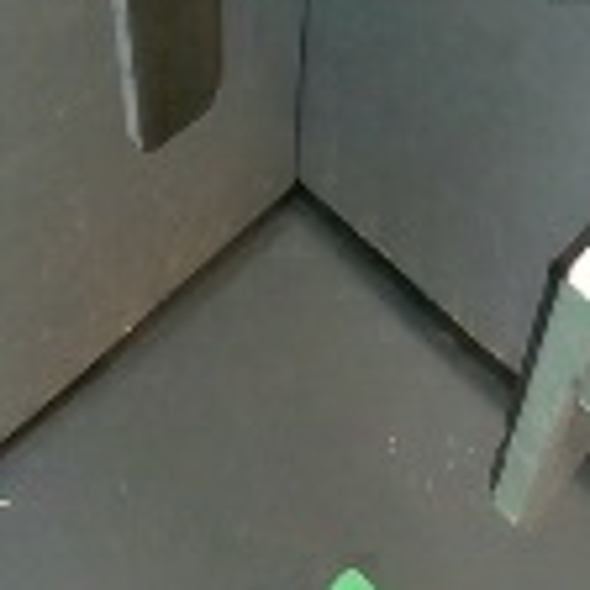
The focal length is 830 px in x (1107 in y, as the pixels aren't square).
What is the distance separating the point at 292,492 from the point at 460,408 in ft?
0.263

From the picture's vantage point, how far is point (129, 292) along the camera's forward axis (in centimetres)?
37.1

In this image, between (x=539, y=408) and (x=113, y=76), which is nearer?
(x=539, y=408)

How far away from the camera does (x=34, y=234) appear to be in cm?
34.7

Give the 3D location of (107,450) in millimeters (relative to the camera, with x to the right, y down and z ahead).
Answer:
(-78, 49, 342)

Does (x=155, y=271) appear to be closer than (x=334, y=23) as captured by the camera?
Yes

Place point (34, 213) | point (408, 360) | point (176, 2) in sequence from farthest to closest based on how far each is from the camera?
point (408, 360), point (34, 213), point (176, 2)

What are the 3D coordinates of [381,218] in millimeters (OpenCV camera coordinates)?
(41, -26, 397)

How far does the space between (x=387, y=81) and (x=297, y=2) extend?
56 millimetres

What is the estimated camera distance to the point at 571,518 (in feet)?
1.073

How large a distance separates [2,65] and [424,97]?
18.4cm

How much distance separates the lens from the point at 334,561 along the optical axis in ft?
1.038

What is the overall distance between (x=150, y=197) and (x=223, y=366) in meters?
0.066

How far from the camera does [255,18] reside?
1.336 ft

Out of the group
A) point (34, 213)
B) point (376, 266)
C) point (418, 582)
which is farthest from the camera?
point (376, 266)

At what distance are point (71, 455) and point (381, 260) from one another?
0.161 m

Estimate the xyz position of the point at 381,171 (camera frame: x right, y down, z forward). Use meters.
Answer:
(0.041, -0.043, 0.399)

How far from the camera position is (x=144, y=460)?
0.339m

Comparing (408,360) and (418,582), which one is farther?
(408,360)

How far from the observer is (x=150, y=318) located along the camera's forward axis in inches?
14.97

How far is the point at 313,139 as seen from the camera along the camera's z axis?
41.9cm

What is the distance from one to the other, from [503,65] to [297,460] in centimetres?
15.9

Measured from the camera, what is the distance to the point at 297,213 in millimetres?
419
